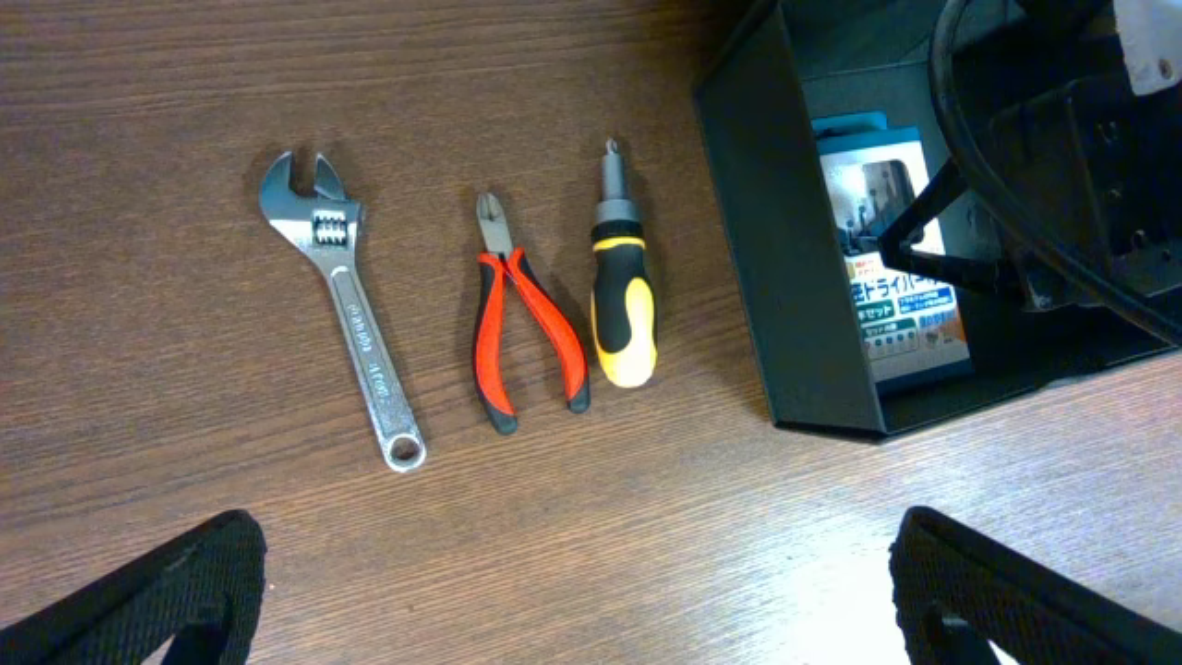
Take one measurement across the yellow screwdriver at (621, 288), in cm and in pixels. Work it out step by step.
True span ≈ 11.9 cm
Edges: (616, 142), (626, 386)
Apparent span = √((626 − 616)² + (386 − 142)²) = 244 px
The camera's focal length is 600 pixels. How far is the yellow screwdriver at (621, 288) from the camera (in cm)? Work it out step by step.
Distance from the camera = focal length × true span ÷ apparent span = 600 × 11.9 ÷ 244 = 29.3 cm
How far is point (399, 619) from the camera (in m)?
0.266
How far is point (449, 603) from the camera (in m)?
0.270
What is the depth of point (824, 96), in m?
0.329
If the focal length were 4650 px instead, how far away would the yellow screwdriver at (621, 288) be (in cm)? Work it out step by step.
Distance from the camera = focal length × true span ÷ apparent span = 4650 × 11.9 ÷ 244 = 226.8 cm
